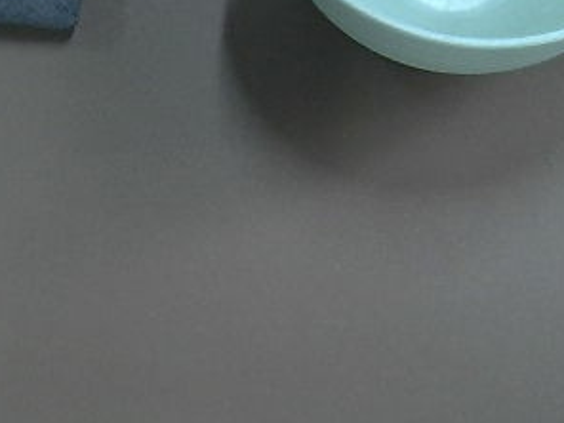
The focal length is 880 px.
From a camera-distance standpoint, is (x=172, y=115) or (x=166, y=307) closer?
(x=166, y=307)

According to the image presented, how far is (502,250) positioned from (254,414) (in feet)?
0.319

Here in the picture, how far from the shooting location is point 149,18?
0.320 metres

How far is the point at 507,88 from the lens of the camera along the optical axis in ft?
1.016

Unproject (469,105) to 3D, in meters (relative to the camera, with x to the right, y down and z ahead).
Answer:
(0.064, -0.036, 0.308)

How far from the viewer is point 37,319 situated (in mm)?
287

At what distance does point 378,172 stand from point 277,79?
0.159ft

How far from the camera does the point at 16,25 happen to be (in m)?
0.320

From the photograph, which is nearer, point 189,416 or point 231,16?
point 189,416

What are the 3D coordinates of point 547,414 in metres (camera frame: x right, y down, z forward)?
(0.084, 0.064, 0.275)

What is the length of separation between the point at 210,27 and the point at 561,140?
0.127 meters

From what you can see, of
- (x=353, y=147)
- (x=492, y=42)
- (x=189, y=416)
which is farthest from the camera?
(x=353, y=147)

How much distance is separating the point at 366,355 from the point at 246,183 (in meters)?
0.071

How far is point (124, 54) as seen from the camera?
0.316m

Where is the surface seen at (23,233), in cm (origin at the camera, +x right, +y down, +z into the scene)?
(-8.7, 0.7, 29.6)

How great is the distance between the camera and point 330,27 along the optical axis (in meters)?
0.318

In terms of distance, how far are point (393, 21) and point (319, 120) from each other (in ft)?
0.201

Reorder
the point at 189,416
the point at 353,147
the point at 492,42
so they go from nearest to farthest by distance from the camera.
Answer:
1. the point at 492,42
2. the point at 189,416
3. the point at 353,147

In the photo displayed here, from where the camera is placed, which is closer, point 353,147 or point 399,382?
point 399,382

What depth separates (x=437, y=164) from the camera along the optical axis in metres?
0.301

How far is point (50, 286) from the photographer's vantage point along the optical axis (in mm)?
290

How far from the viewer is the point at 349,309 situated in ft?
0.940
